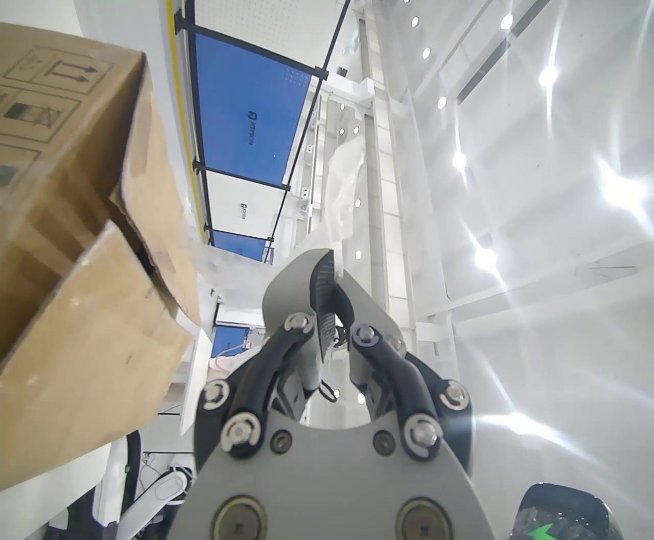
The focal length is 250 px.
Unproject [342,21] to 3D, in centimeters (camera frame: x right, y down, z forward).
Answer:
(4.9, -174.8, 161.4)

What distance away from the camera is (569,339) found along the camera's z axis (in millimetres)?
3184

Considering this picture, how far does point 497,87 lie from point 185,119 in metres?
5.34

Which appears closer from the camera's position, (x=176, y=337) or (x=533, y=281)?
(x=176, y=337)

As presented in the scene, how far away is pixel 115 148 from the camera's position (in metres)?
0.14

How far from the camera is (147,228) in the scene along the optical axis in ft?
0.45

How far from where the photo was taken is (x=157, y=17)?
133.4 centimetres

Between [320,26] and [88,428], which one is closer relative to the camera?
[88,428]

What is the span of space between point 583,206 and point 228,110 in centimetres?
462.7

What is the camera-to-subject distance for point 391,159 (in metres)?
6.80

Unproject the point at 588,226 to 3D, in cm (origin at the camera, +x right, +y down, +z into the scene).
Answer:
(350.1, -59.5, 313.0)

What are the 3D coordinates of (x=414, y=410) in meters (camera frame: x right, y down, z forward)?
(0.022, 0.038, 0.065)

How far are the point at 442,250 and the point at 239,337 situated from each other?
5529 mm

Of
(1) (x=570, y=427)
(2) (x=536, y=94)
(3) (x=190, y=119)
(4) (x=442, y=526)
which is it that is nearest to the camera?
(4) (x=442, y=526)

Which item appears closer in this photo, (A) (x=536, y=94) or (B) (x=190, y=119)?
(B) (x=190, y=119)

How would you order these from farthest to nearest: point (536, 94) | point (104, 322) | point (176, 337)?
point (536, 94) → point (176, 337) → point (104, 322)

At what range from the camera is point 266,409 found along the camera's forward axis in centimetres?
6.7

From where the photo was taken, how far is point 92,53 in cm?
12.6

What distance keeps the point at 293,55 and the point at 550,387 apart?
5037mm

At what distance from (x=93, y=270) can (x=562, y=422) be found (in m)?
4.92

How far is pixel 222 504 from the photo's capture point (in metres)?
0.05

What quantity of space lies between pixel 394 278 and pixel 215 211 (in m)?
4.41

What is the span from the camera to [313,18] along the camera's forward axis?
159.4 centimetres
